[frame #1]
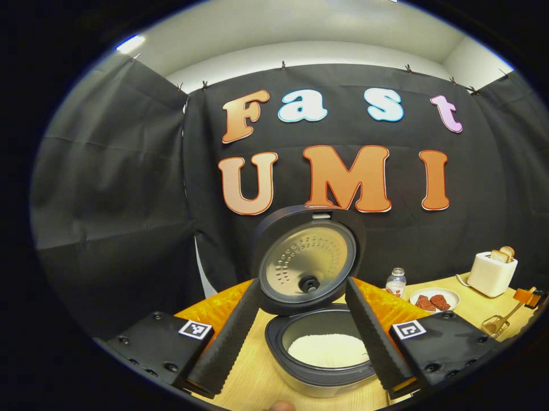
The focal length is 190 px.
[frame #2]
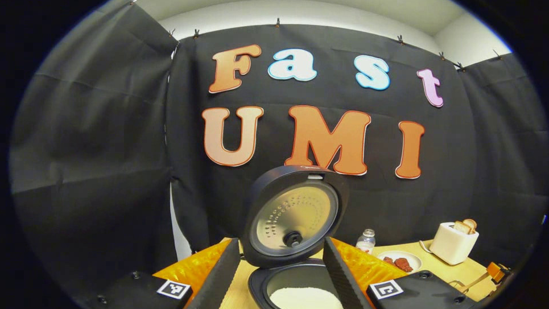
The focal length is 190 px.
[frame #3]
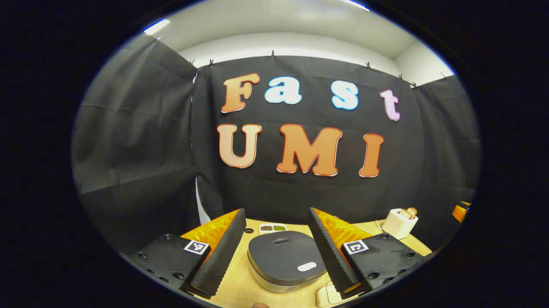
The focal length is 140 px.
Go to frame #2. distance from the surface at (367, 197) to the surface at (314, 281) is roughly 510 mm
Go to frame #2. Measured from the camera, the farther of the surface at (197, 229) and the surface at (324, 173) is the surface at (197, 229).
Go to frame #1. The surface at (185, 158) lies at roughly 921 mm from the camera.
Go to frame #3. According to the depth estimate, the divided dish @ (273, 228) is 667 mm from the camera.
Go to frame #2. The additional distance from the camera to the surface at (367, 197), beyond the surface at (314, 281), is 390 mm.
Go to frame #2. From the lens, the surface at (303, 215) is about 316 mm away.
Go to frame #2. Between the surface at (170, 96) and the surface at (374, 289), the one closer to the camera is the surface at (374, 289).
